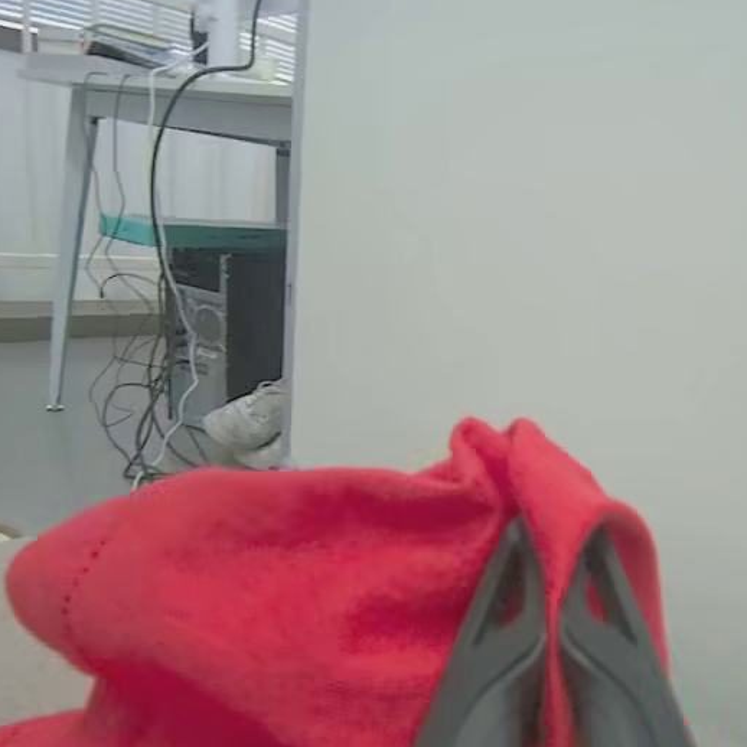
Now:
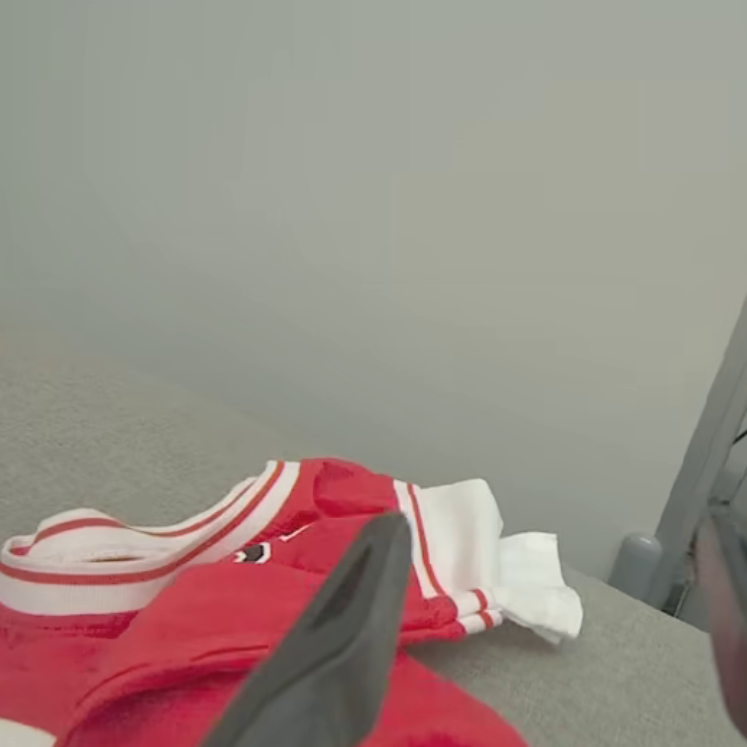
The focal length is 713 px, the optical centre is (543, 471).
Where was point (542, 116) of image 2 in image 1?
out of view
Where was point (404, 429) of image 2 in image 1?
[691, 657]
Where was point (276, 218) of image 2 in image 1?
[591, 465]
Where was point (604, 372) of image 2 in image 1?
out of view
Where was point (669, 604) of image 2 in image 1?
out of view
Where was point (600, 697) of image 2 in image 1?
out of view
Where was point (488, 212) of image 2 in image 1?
out of view
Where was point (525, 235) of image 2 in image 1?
out of view
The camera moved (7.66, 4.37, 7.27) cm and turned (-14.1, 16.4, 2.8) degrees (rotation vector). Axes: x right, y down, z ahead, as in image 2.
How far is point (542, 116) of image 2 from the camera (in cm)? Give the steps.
In image 1: out of view, so can't triangulate
Depth ≈ 53.8 cm
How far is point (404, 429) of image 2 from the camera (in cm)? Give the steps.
In image 1: (691, 657)
Lens distortion: small
Without the rotation = (691, 657) rotated by (14.1, -16.4, -2.8) degrees = (487, 473)
Shift in x = 487 - 404 = 83 px
Pixels from centre = 487 - 543 = -56 px
Depth = (focal length * move right - pixels from centre * move ahead) / shift = (713 * 7.66 - (-56) * 7.27) / 83 = (5461.58 - (-407.12)) / 83 = 5868.7 / 83 = 70.7 cm
